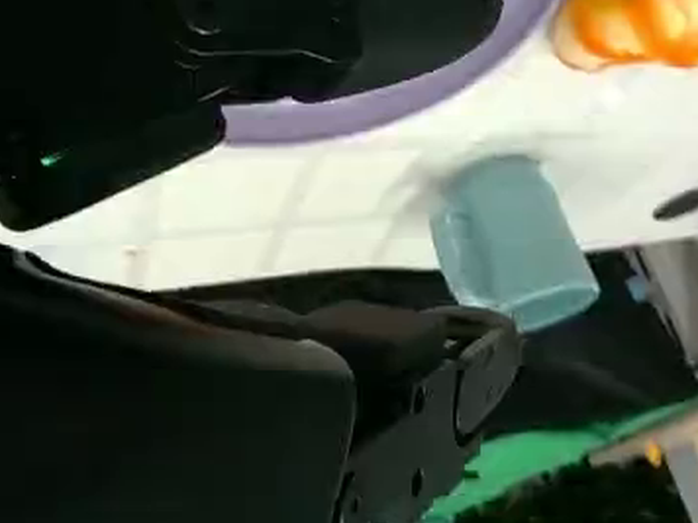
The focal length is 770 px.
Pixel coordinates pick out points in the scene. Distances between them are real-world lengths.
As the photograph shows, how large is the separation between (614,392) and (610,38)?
0.772 meters

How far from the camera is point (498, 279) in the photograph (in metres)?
0.466

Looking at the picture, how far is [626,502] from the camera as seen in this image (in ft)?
13.019

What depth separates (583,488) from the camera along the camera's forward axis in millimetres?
4135

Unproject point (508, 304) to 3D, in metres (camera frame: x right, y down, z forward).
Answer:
(0.096, 0.025, 0.462)

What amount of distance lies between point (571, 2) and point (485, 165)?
0.525ft

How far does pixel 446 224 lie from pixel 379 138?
86 millimetres

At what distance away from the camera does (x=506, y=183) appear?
0.487 meters

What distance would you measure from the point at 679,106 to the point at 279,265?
29.4cm

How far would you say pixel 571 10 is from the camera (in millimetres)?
343

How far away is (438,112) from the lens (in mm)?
418

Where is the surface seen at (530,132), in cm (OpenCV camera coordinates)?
(11.3, -8.1, 47.0)

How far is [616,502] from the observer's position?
157.62 inches

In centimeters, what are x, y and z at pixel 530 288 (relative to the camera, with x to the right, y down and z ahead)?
(10.9, 1.6, 46.1)

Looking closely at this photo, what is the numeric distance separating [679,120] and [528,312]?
6.63 inches

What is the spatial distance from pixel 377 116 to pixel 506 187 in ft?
0.508

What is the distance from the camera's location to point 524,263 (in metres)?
0.467

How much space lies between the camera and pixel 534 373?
99.1 cm
